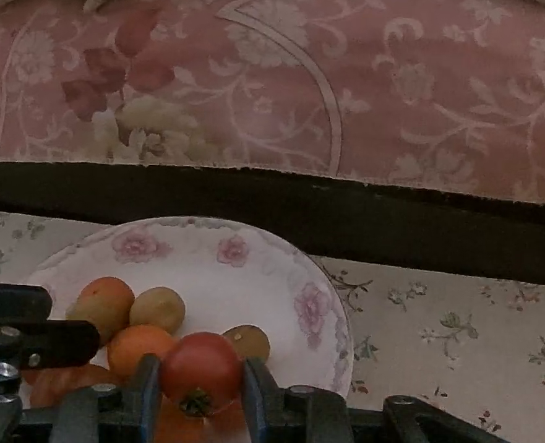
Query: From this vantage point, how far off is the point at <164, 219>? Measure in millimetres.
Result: 265 mm.
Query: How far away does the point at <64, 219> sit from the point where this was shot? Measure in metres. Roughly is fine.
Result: 0.32 m.
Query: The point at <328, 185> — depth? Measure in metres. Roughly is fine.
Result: 0.25 m.
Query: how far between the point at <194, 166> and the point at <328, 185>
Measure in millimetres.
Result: 79 mm.
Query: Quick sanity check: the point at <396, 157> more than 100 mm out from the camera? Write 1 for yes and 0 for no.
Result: 1
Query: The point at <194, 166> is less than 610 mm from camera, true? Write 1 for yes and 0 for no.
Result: 1
